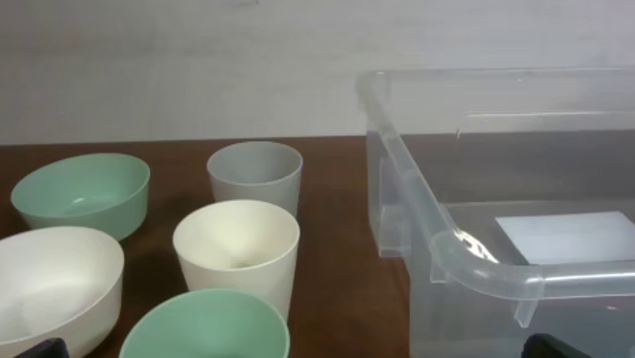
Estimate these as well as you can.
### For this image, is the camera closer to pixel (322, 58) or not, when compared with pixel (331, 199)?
Nope

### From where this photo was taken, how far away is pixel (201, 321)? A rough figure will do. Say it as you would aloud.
Two hundred forty-four millimetres

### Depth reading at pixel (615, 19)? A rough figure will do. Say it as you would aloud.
Five hundred eighty-one millimetres

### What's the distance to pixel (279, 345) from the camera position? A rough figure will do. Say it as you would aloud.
Two hundred twenty-six millimetres

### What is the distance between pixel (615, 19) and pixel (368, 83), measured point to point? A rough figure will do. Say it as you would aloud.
Three hundred ninety-one millimetres

